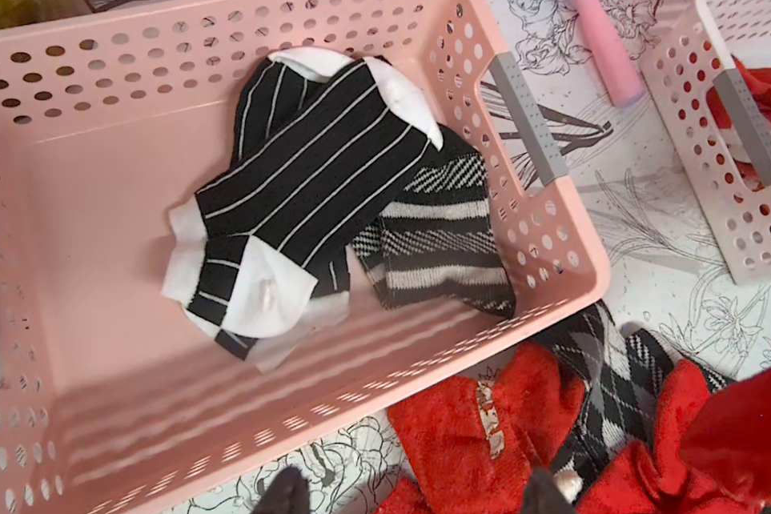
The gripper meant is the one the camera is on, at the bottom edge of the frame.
In the gripper's forward direction, the gap from the tips to the pink basket seen at (x=74, y=222) measures 20.3cm.
The side of the gripper that the pink basket seen at (x=74, y=222) is on is the left.
